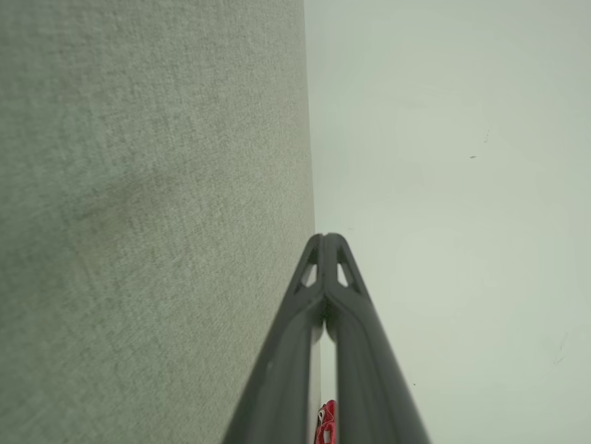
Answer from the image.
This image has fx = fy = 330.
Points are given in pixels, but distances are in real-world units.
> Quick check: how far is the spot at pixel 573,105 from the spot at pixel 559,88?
0.025 m.
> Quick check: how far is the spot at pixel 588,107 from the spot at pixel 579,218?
0.124 m.
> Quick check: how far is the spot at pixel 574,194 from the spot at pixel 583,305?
0.141 m.
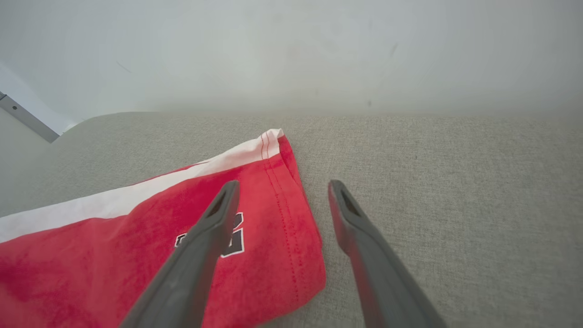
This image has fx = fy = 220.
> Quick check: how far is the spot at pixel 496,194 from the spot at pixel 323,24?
0.262 m.
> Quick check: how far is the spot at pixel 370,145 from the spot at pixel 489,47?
0.216 m.
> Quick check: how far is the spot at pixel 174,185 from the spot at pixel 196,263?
0.131 m.
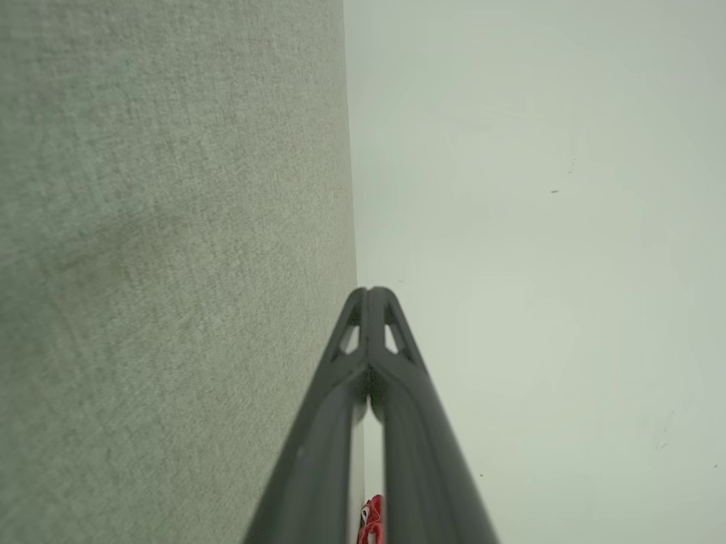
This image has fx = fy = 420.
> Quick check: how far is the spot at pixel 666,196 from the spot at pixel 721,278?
0.098 m.
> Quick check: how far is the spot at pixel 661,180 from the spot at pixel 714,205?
0.055 m.
